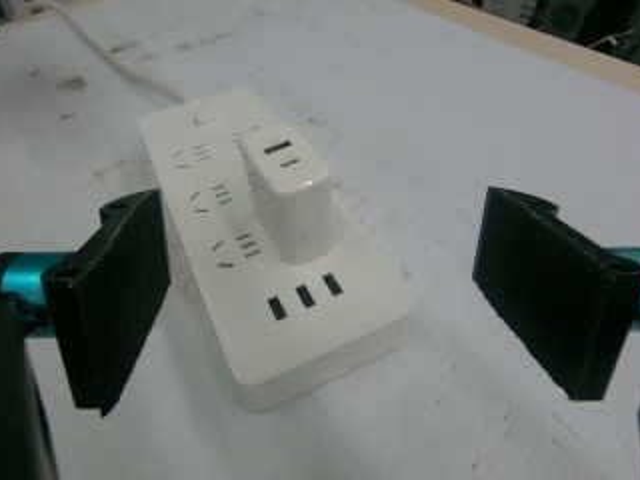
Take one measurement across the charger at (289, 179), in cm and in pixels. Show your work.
Physical size ≈ 6.6 cm
Edge pixels: (276, 123), (308, 261)
Size in pixels = sqrt((308 - 276)^2 + (261 - 123)^2) = 142 px
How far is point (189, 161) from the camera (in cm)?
26.8
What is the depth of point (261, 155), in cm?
19.1
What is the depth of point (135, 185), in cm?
30.2
